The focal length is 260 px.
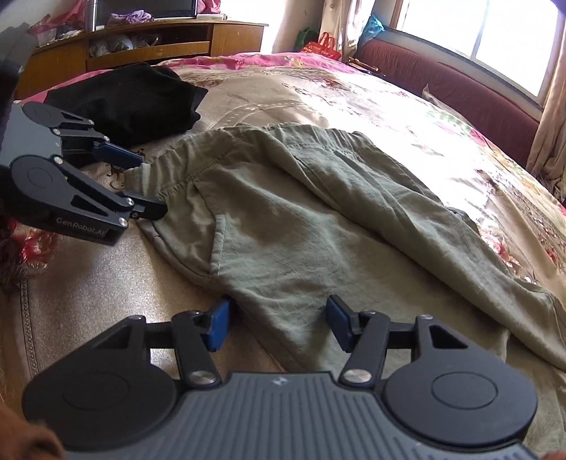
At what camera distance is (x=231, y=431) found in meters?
0.039

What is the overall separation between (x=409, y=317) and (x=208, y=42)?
143.2cm

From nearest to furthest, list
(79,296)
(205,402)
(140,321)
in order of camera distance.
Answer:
(205,402)
(140,321)
(79,296)

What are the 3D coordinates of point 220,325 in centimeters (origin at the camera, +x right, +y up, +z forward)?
(-2.5, -3.7, 10.5)

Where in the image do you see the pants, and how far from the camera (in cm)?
[283, 219], 18.9 cm

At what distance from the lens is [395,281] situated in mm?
187

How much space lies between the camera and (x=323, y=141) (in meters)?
0.293

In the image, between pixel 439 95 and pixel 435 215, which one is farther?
pixel 439 95

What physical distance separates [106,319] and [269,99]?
0.400 metres

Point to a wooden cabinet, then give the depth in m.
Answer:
(142, 46), 0.864 m

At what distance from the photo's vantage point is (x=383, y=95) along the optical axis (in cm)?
72.8

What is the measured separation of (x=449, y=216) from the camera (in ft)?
0.744

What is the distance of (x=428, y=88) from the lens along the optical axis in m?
1.506

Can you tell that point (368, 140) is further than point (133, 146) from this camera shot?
Yes

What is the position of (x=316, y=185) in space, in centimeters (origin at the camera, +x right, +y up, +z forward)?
(3.2, 4.4, 22.2)

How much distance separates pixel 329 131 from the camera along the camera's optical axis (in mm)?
322

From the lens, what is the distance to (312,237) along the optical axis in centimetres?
18.1

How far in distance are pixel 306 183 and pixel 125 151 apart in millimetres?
168

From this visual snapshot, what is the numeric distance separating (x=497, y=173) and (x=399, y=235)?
0.568 m
